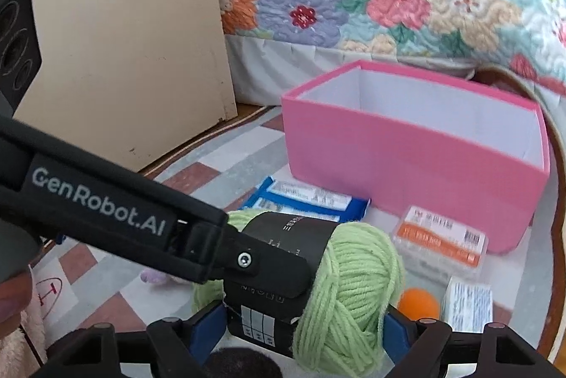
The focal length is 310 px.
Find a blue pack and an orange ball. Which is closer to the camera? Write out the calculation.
Blue pack: pixel (280, 196), depth: about 33.9 cm
Orange ball: pixel (417, 302), depth: about 21.8 cm
Compare the depths: 21.8 < 33.9
Closer to the camera: orange ball
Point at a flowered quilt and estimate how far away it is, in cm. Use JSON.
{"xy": [515, 23], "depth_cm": 26.2}
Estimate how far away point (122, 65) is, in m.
0.350
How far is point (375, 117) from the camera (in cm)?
27.3
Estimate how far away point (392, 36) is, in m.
0.449
